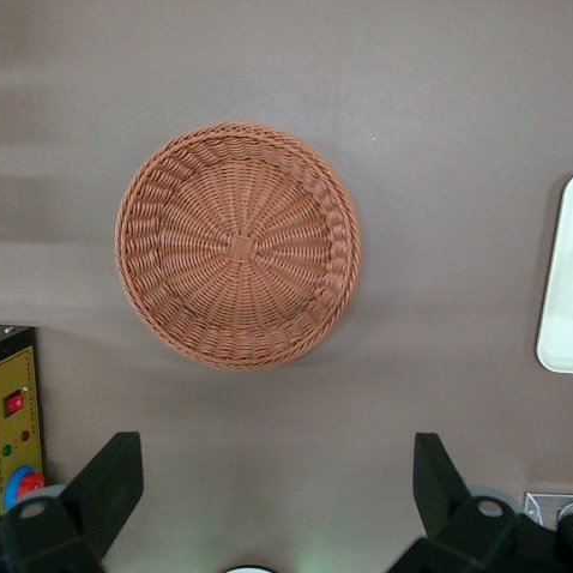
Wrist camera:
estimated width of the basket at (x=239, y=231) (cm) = 29
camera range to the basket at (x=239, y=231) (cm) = 59
